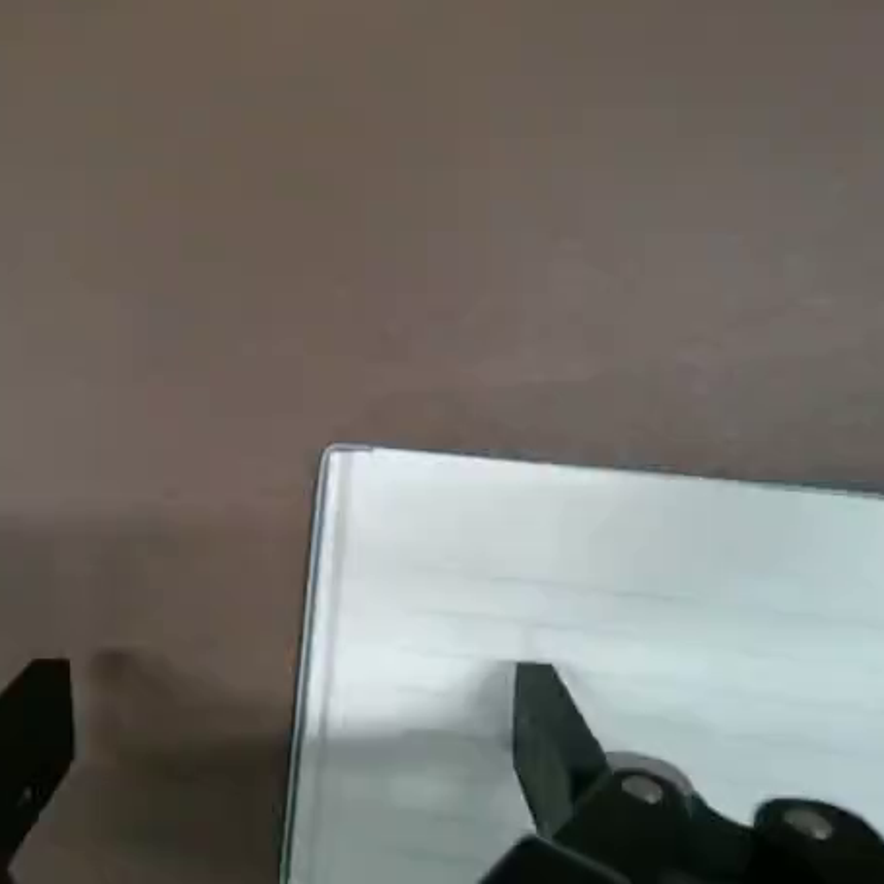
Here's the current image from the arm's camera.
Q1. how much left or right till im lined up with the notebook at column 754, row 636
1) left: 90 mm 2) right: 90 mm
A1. 2

